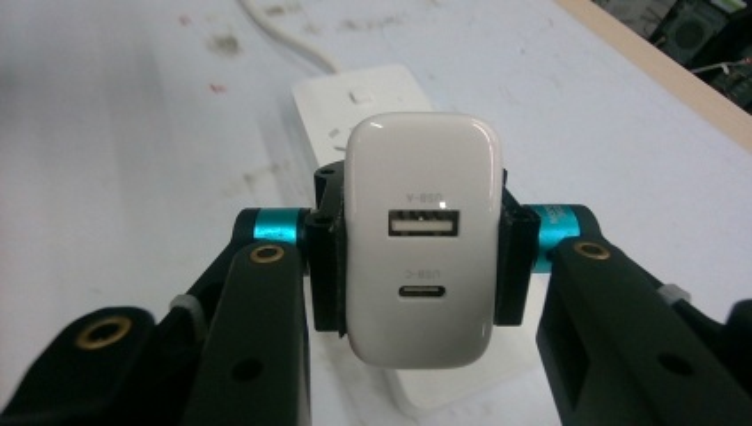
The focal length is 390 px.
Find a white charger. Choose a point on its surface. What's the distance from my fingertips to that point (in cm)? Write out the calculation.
Where the fingertips would meet: pixel (405, 242), depth ≈ 11.2 cm
White charger: pixel (424, 171), depth ≈ 8.3 cm
Forward = object depth - fingertip depth = 8.3 - 11.2 = -2.9 cm
Right of the fingertips ≈ 0.2 cm
Down from the fingertips ≈ -1.7 cm
Total distance = √(forward² + right² + down²) = √((-2.9)² + 0.2² + (-1.7)²) = 3.4 cm
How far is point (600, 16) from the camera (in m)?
0.396
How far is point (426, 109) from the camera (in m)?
0.257
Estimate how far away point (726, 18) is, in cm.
111.1
